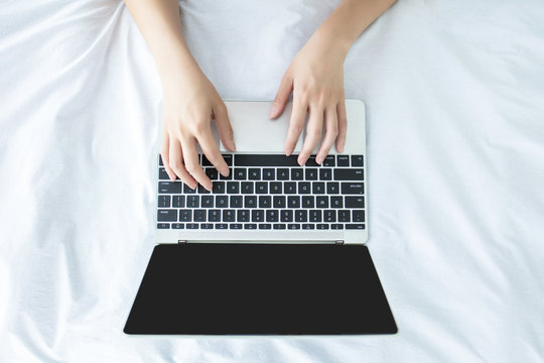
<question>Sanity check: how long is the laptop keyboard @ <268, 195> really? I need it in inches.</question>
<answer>Roughly 11.0 in.</answer>
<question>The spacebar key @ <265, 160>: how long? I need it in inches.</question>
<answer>Roughly 3.4 in.</answer>
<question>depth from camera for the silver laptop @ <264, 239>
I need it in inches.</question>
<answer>Roughly 23.8 in.</answer>
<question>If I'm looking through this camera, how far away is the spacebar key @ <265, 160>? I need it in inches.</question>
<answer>Roughly 24.4 in.</answer>
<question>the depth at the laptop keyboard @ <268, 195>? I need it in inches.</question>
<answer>Roughly 24.2 in.</answer>
